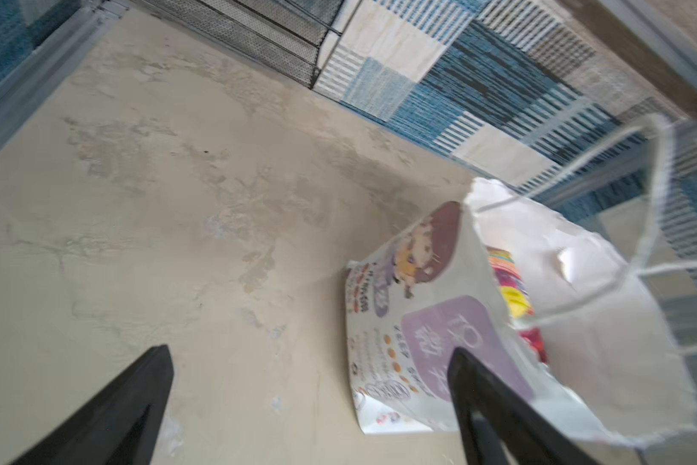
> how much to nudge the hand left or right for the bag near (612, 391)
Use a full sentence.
The lateral move that lines the hand up with the bag near (612, 391) is 11.0 in to the right.
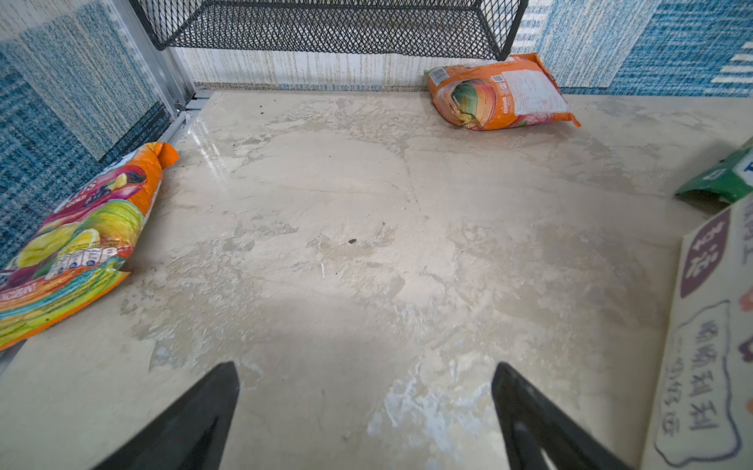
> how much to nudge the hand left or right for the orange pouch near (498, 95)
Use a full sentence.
The lateral move that lines the hand up with the orange pouch near (498, 95) is 6.1 in to the right.
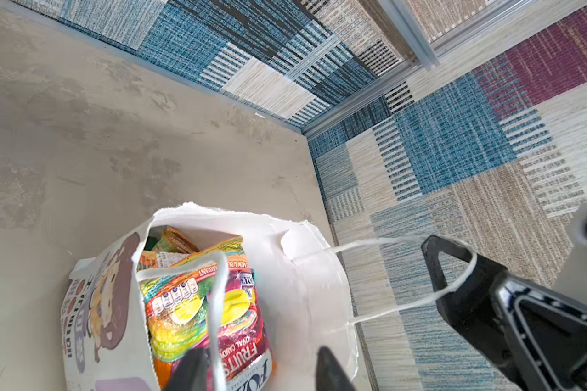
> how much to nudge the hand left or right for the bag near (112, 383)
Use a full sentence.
The lateral move that lines the hand up with the bag near (112, 383) is 3.7 in to the left.
